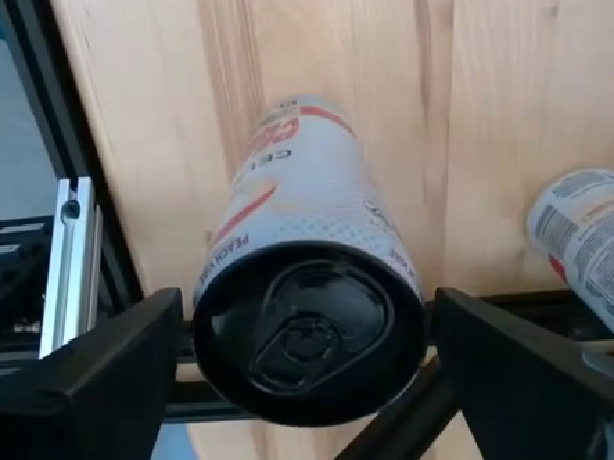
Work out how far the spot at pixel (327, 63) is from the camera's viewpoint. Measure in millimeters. 249mm
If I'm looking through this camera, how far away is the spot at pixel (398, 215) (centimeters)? 30.1cm
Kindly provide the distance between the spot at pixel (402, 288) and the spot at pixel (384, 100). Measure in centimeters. 17.9cm
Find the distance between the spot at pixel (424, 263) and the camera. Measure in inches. 12.6in
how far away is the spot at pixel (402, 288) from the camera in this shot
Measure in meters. 0.105m
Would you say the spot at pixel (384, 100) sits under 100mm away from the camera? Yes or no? no
